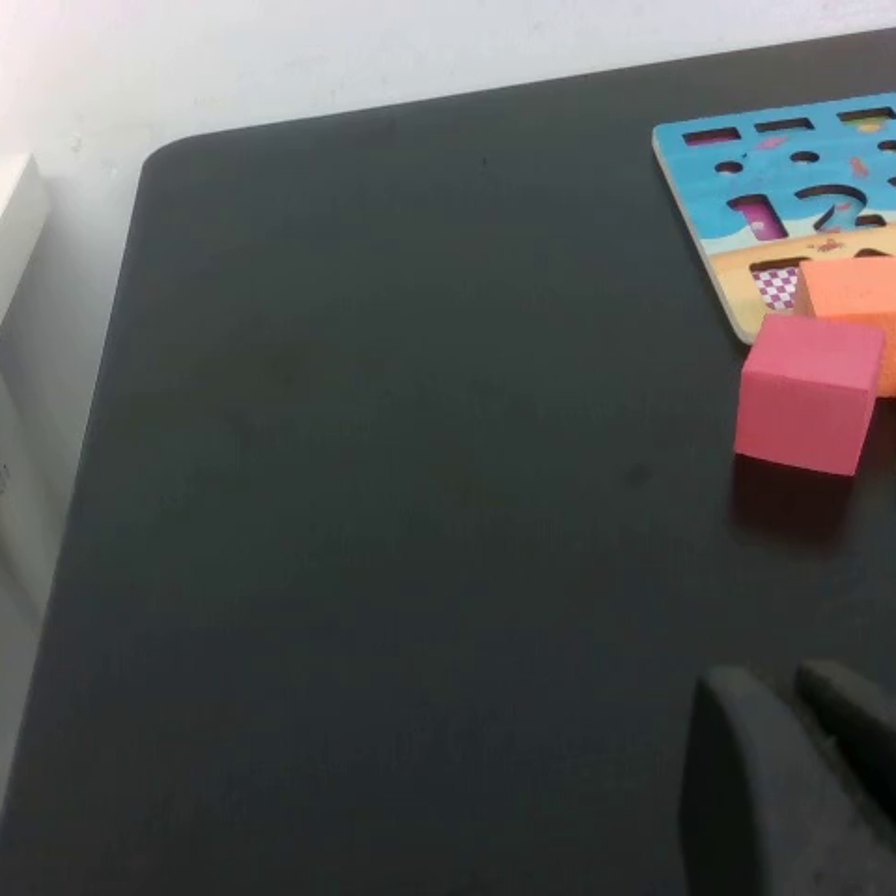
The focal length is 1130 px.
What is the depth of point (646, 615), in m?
0.30
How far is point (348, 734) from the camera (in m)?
0.29
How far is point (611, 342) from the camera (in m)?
0.40
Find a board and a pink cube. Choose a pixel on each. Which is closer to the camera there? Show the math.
Board: at (777, 187), depth ≈ 44.6 cm
Pink cube: at (814, 420), depth ≈ 32.5 cm
Depths: 32.5 < 44.6
Closer: pink cube
